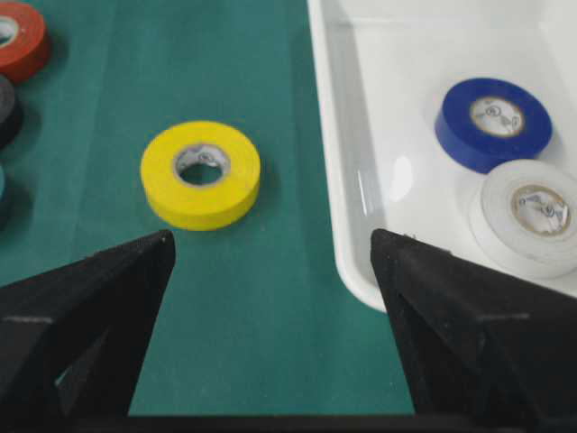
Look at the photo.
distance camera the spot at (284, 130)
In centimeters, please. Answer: 39.8 centimeters
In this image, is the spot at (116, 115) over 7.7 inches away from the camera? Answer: Yep
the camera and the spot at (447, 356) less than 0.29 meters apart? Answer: Yep
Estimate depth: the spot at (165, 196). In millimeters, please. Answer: 341 millimeters
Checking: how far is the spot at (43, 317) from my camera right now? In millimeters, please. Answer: 89 millimeters
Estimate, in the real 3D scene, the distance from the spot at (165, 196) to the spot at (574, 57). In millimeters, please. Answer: 329 millimeters
